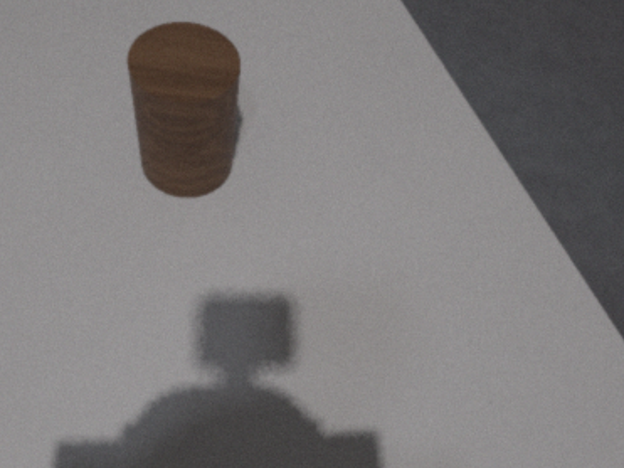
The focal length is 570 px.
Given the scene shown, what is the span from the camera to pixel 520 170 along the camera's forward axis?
4.807 feet

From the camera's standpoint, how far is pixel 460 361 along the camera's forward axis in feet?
0.800

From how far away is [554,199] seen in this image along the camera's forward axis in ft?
4.708

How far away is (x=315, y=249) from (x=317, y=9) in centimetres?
16.4

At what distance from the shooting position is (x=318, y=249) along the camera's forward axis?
0.853 feet

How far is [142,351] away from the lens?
8.72 inches

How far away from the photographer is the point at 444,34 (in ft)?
5.538

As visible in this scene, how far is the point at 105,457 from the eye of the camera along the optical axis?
0.653ft

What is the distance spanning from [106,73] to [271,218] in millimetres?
119

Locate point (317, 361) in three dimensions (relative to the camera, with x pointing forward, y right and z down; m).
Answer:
(0.233, 0.002, 0.052)

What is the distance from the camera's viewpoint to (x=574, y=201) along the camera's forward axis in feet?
4.735

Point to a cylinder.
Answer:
(185,106)

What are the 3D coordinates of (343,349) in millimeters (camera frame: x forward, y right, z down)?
(237, 13, 48)
